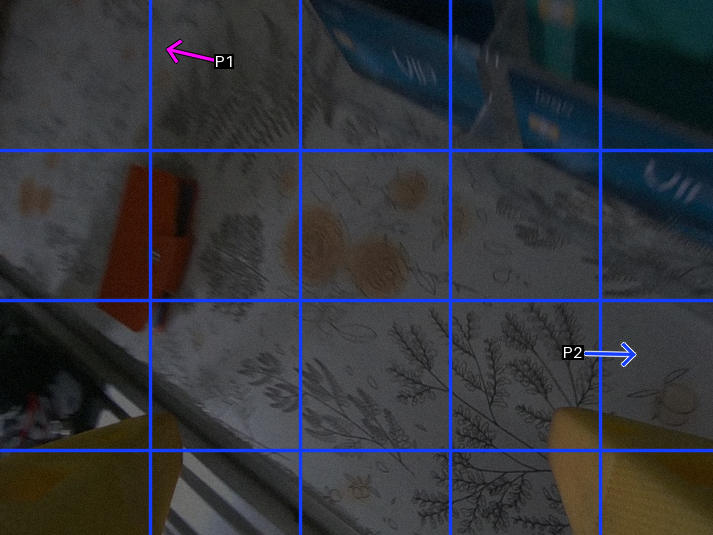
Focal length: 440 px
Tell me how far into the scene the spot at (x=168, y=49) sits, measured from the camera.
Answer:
About 12.2 in.
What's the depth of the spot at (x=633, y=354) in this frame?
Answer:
About 5.8 in.
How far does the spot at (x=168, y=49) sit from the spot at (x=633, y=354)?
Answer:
About 13.4 in.
